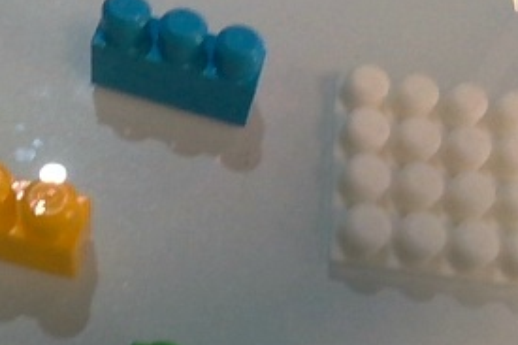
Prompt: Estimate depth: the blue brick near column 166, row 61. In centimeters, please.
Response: About 40.4 centimeters from the camera.

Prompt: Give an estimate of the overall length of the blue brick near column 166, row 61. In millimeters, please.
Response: 91 millimeters or so.

